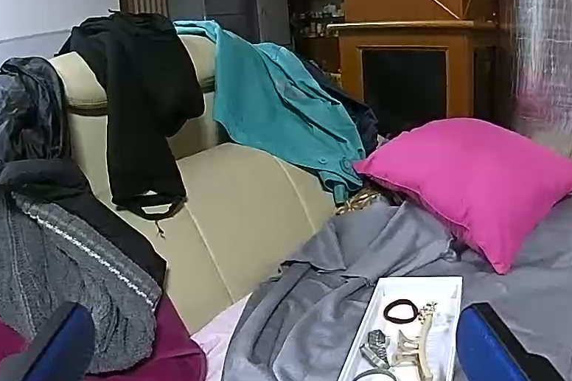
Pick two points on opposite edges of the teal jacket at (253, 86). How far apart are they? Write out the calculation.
Actual size ≈ 53.0 cm
Endpoints: (193, 20), (351, 193)
Size in the image = sqrt((351 - 193)^2 + (193 - 20)^2) = 234 px
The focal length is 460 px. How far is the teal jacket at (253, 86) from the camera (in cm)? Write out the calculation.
Depth = focal length * actual size / size in the image = 460 * 53.0 / 234 = 104.2 cm
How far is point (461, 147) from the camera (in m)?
0.848
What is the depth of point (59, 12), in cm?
375.5
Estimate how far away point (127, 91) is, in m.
0.733
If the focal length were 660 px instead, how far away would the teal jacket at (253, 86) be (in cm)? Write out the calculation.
Depth = focal length * actual size / size in the image = 660 * 53.0 / 234 = 149.5 cm
